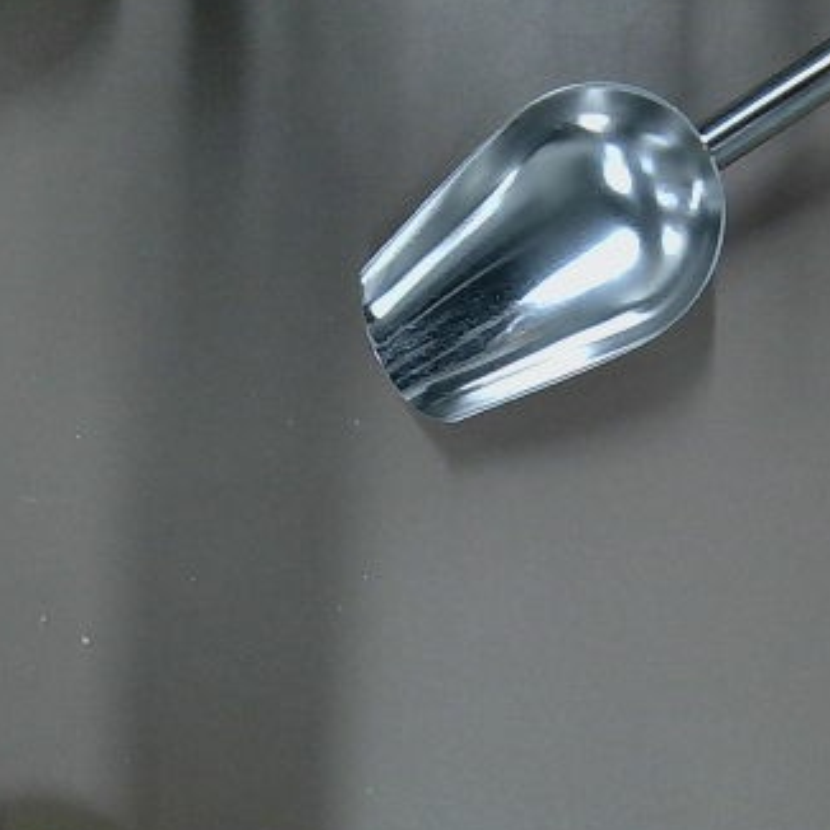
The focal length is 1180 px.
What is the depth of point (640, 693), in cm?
47.6
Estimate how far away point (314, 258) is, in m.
0.478
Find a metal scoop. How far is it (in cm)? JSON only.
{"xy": [556, 248], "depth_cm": 45.1}
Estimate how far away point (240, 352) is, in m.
0.480
